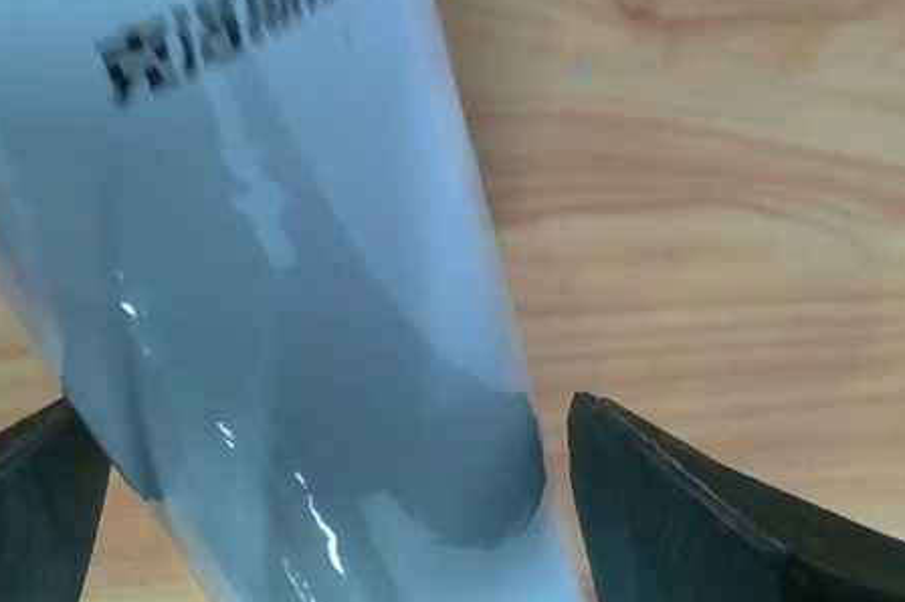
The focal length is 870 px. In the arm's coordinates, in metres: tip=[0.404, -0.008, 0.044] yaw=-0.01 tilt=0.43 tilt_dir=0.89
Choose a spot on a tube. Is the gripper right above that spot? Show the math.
Tube: at (120, 13)
Going straight down, the gripper lands at: (305, 410)
Error right in the image ≈ -0.022 m
Error up in the image ≈ 0.072 m
Image right, in the arm's axes = (cos(yaw), sin(yaw)) = (cos(-0.01), sin(-0.01)) = (1.000, -0.010)
Image up, in the arm's axes = (-sin(yaw), cos(yaw)) = (0.010, 1.000)
Move = error right × image right + error up × image up = -0.022 × (1.000, -0.010) + 0.072 × (0.010, 1.000) = (-0.021, 0.072) m
Goal = tip + move = (0.404, -0.008) + (-0.021, 0.072) = (0.383, 0.064) m
Distance to move = √((-0.021)² + 0.072²) = 0.075 m
Lined up (within 0.02 m)? 0.075 ≥ 0.02, so no
